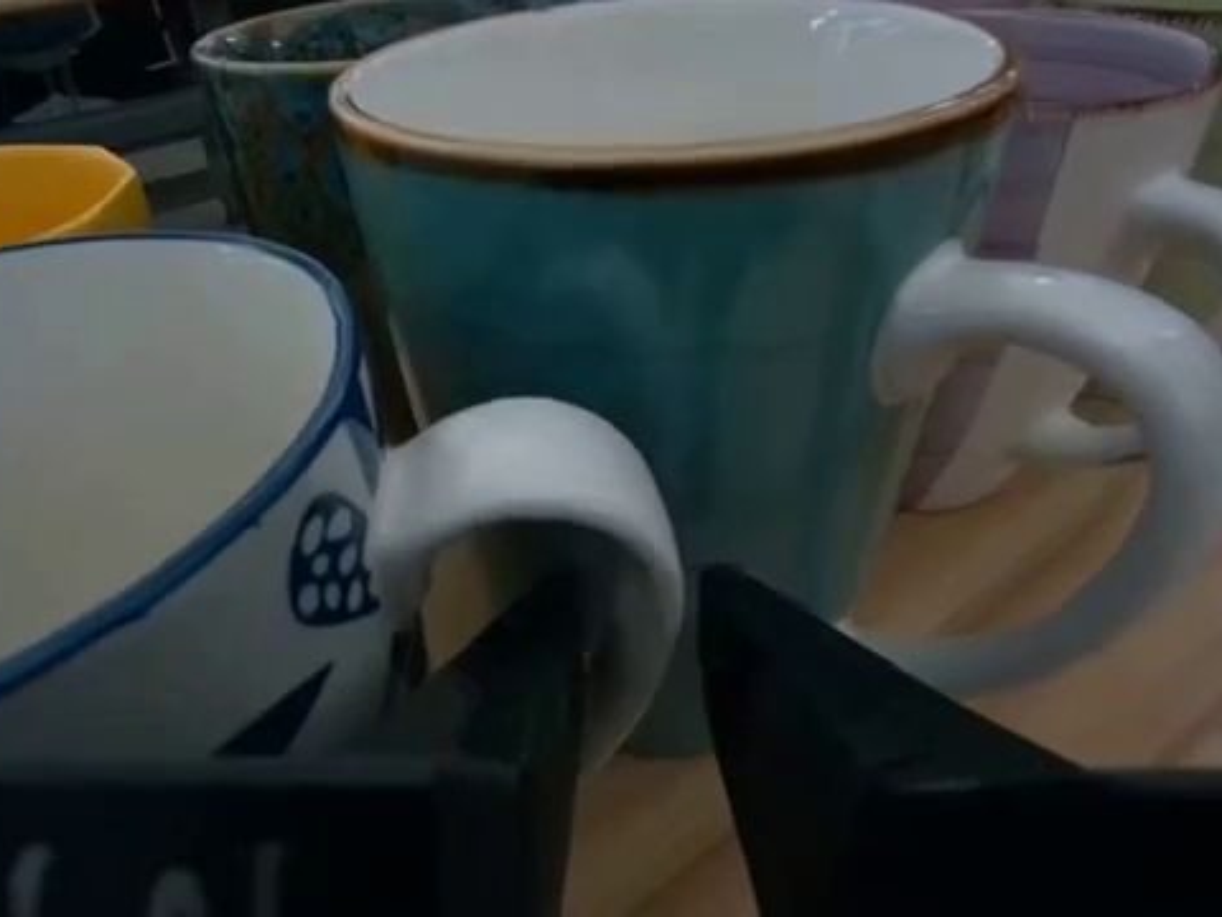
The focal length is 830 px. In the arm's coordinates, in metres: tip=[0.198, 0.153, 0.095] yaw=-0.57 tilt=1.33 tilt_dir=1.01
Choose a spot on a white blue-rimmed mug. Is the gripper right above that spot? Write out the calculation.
White blue-rimmed mug: pixel (39, 510)
Spot straight below the gripper: (654, 611)
Error right in the picture ≈ -0.100 m
Error up in the picture ≈ 0.028 m
Picture right, in the arm's axes = (cos(yaw), sin(yaw)) = (cos(-0.57), sin(-0.57)) = (0.842, -0.540)
Picture up, in the arm's axes = (-sin(yaw), cos(yaw)) = (0.540, 0.842)
Move = error right * picture right + error up * picture up = -0.100 * (0.842, -0.540) + 0.028 * (0.540, 0.842) = (-0.069, 0.078) m
Goal = tip + move = (0.198, 0.153) + (-0.069, 0.078) = (0.129, 0.231) m
Length of the move = sqrt((-0.069)^2 + 0.078^2) = 0.104 m
Lined up (within 0.02 m)? 0.104 >= 0.02, so no
